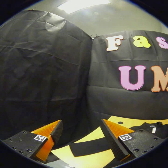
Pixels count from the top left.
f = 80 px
Calculate the distance from point <70, 98> to point <63, 32>. In centimeters, please. 75.6 cm
From point <85, 138>, how far is point <54, 100> in centimeters? 36.5 cm
Let me know the depth of point <129, 76>. In centimeters, please. 68.4 cm
Report the point-to-point distance between point <123, 69> and point <129, 76>. In centimeters, please. 11.5 cm
Estimate the camera's range to point <40, 76>. In centimeters, please. 41.4 cm
Looking at this photo, what's the depth of point <85, 138> in centimeters? 33.1 cm
So how far away from us is point <70, 98> in this picture in centimeters? 65.2 cm
